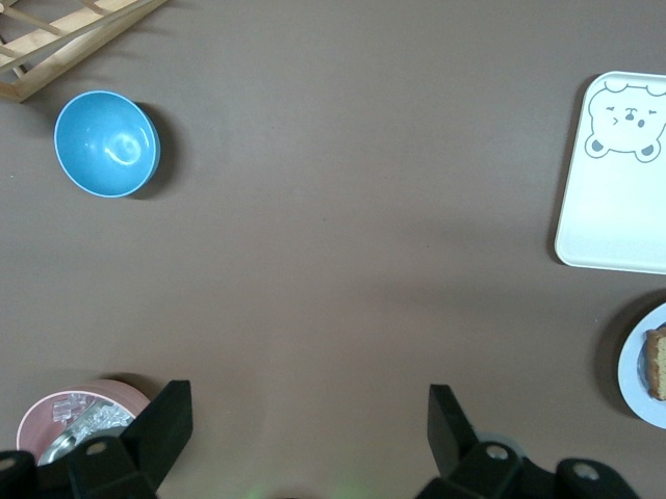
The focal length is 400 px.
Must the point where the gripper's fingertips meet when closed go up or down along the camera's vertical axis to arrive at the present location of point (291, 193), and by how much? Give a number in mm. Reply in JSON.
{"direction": "up", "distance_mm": 149}

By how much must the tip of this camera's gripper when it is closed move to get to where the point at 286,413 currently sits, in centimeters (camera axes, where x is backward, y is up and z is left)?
(-48.7, -19.6, 7.0)

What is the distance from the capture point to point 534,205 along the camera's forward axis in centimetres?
57.7

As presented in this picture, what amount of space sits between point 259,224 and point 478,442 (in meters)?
0.510

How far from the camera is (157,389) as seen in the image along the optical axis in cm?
64.9

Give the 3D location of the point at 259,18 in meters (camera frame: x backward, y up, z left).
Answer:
(-0.537, 0.317, 0.103)

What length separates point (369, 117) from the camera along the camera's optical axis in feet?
1.835

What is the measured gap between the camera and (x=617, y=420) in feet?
2.102

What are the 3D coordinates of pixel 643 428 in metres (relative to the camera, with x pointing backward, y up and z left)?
(-0.643, -0.281, -0.493)

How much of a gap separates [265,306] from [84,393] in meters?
0.274

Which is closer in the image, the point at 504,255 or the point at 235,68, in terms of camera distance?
the point at 235,68

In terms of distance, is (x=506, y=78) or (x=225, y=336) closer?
(x=506, y=78)

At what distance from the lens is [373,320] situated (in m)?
0.617

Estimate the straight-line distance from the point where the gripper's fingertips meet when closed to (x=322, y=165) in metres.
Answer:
0.450

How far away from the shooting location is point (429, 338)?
62.1cm

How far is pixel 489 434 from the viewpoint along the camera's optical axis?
2.132 ft

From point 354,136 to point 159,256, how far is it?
338 mm

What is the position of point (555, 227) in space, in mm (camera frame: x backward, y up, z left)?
(-582, 39, -318)

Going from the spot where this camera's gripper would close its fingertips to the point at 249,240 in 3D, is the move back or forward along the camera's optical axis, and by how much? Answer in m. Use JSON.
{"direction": "forward", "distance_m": 0.433}

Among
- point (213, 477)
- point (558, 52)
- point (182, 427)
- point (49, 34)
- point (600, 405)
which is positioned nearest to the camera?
point (182, 427)

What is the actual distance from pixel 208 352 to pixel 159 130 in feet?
1.120

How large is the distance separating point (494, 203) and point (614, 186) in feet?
0.552

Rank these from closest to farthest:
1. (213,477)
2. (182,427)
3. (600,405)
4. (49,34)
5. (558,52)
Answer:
1. (182,427)
2. (49,34)
3. (558,52)
4. (600,405)
5. (213,477)

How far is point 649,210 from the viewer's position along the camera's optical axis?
1.875 ft

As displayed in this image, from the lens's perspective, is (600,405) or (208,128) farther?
(600,405)

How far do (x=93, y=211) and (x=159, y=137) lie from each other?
152mm

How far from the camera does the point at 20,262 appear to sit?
2.009ft
